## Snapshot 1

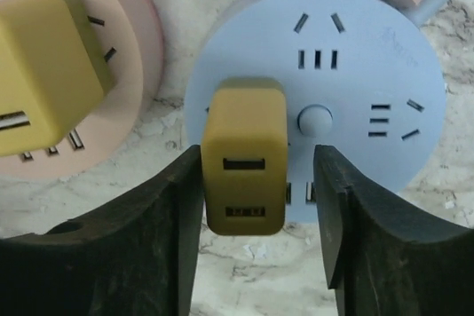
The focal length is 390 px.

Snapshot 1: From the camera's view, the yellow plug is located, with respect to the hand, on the left.
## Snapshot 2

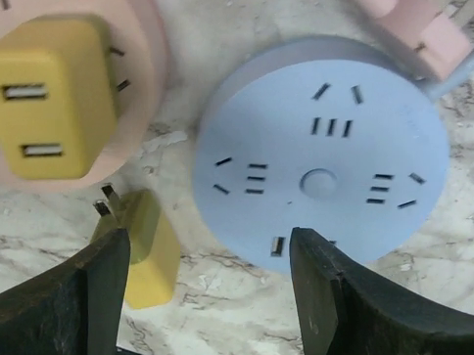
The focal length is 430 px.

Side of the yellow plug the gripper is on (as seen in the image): right
